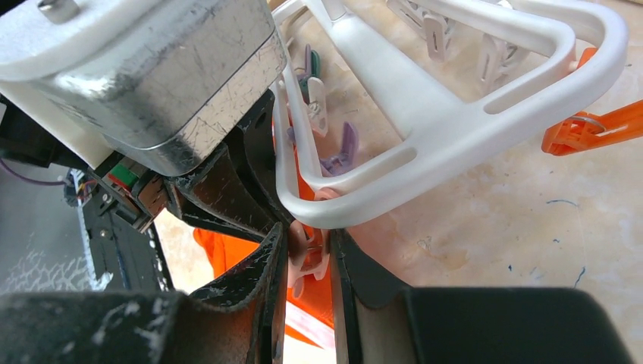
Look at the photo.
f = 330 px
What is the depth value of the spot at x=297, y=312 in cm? The camera's distance to the spot at x=297, y=312 comes out to 29.4 centimeters.
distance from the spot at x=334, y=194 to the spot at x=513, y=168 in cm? As the crow flies, the spot at x=334, y=194 to the spot at x=513, y=168 is 19.1 centimeters.
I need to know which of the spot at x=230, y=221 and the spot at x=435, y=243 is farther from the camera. Comparing the spot at x=230, y=221 with the spot at x=435, y=243, the object at greater depth is the spot at x=435, y=243.
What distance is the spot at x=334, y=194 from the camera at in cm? The depth of the spot at x=334, y=194 is 12.3 centimeters.
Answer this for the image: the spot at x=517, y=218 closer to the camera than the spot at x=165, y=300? No.
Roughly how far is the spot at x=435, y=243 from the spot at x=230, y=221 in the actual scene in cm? The actual distance between the spot at x=435, y=243 and the spot at x=230, y=221 is close to 17.9 centimeters.
